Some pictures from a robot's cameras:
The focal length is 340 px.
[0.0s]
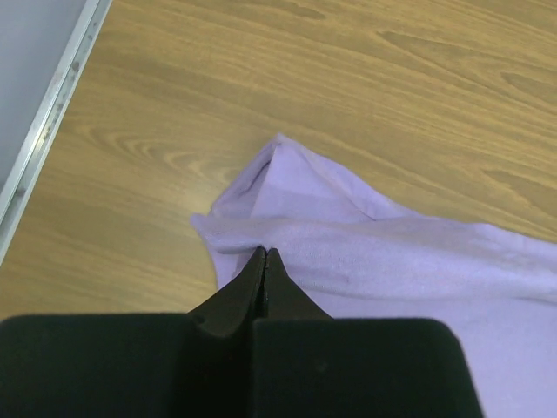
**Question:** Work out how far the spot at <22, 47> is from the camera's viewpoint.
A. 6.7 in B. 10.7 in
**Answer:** B.

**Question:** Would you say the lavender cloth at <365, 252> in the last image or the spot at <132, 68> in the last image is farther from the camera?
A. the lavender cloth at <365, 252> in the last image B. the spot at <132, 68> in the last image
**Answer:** B.

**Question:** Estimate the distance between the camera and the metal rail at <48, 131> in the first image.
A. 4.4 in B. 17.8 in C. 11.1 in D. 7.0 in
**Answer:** C.

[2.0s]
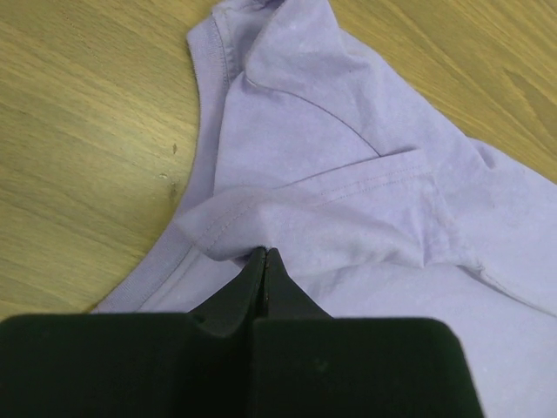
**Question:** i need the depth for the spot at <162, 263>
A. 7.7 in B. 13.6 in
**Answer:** A.

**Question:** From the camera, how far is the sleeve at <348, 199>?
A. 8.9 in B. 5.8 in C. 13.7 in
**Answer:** A.

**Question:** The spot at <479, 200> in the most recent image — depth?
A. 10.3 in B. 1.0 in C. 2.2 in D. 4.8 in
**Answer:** A.

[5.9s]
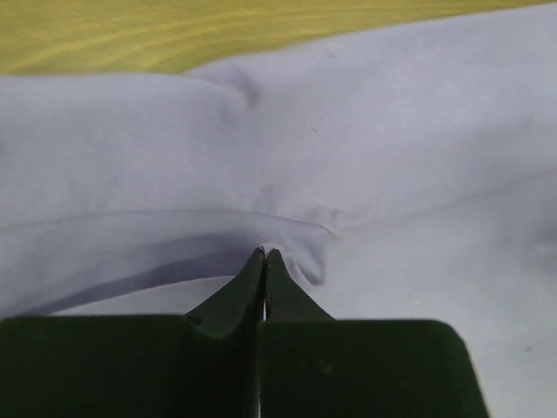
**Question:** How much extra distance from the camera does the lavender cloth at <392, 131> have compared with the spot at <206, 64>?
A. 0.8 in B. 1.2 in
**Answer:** B.

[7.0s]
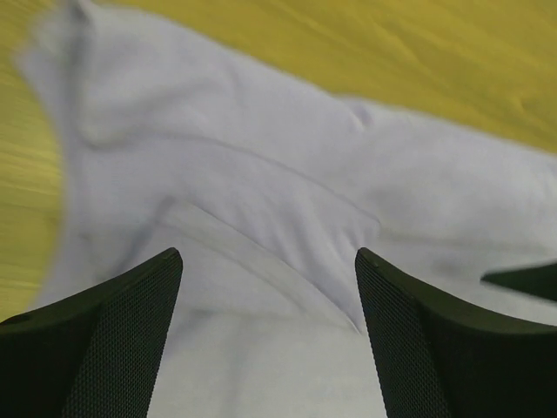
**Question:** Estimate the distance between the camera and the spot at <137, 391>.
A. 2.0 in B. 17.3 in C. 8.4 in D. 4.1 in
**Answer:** D.

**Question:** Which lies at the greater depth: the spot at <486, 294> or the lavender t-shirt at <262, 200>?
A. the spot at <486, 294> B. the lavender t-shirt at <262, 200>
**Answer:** A.

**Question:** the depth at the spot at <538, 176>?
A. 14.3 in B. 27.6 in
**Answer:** A.

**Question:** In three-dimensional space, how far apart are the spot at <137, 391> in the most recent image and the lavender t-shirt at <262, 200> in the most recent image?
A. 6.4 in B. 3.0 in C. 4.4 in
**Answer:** A.

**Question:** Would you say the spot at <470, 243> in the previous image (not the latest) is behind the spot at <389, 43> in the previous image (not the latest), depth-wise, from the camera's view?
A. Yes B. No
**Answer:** A.

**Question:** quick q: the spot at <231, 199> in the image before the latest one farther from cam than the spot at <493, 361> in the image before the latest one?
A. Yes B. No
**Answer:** B.

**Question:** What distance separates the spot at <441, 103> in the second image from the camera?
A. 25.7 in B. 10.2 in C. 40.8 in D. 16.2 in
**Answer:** B.

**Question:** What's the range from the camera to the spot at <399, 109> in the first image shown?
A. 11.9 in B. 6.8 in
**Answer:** A.

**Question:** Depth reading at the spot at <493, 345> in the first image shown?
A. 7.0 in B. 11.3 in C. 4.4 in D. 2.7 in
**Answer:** B.

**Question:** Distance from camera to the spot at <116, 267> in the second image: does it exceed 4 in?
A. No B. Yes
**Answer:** B.

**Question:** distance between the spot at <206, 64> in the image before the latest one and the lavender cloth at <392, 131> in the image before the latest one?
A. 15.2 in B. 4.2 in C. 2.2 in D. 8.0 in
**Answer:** B.

